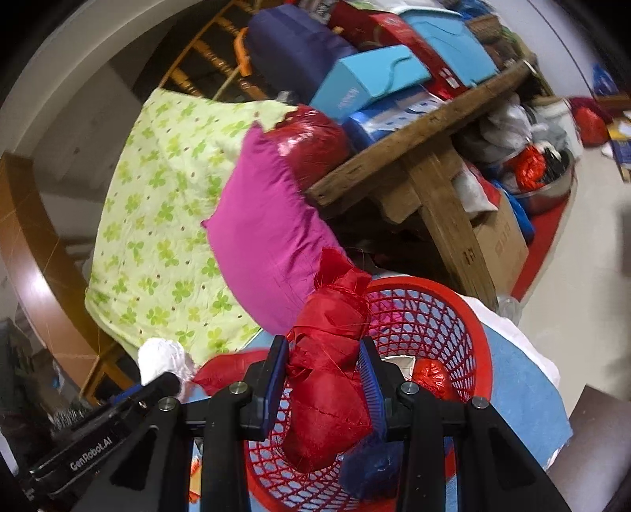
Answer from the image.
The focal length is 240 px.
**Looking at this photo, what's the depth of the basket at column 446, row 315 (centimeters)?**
18.5 cm

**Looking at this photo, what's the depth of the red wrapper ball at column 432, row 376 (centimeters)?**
21.7 cm

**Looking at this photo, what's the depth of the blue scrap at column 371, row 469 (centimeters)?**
15.3 cm

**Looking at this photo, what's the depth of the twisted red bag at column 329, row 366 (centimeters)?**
10.8 cm

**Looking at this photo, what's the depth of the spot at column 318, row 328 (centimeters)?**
11.8 cm

